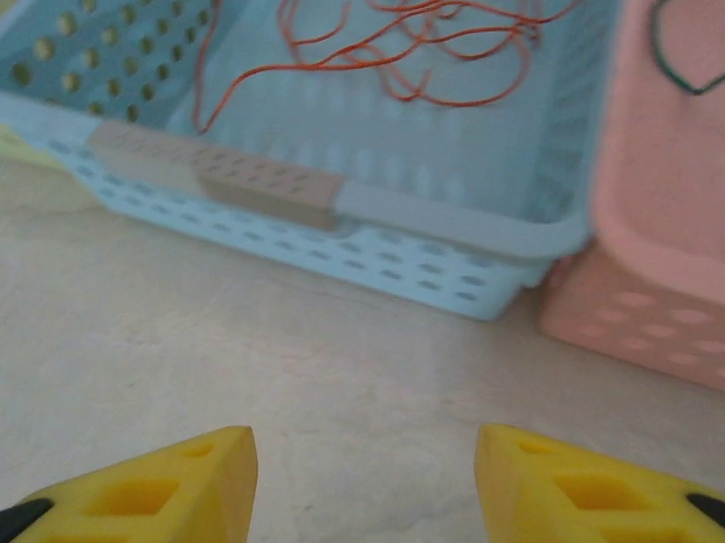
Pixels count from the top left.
Would the pink basket at (644, 310) be farther from the viewpoint than the surface at (71, 47)? No
Which is farther from the spot the photo was taken from, the surface at (259, 195) or the surface at (80, 25)? The surface at (80, 25)
Is the surface at (121, 118) nearer the camera than the blue basket at (457, 222), or is it the reverse? The blue basket at (457, 222)
how far apart the blue basket at (457, 222) and the surface at (130, 99) 18.7 centimetres
